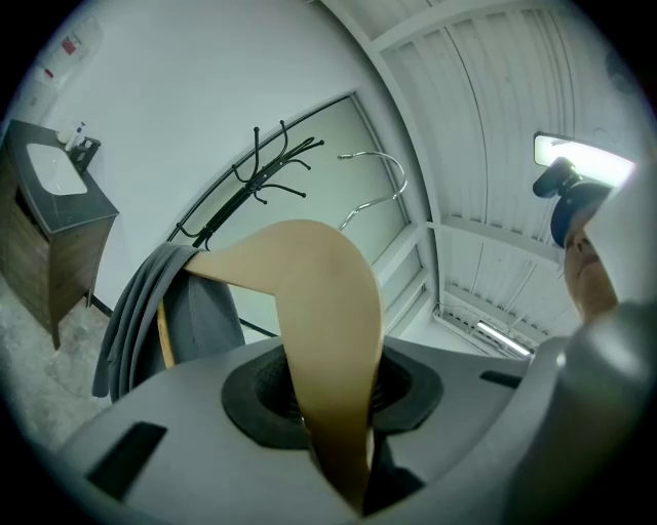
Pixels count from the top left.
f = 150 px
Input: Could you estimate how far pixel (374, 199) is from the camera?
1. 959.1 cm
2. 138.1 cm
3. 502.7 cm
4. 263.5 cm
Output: 2.
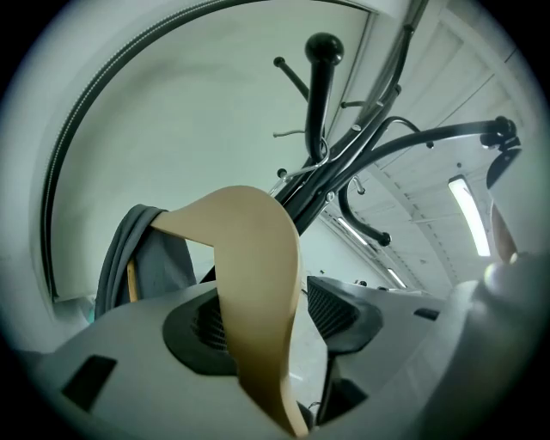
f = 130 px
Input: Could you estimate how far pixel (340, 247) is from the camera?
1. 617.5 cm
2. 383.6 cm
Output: 2.
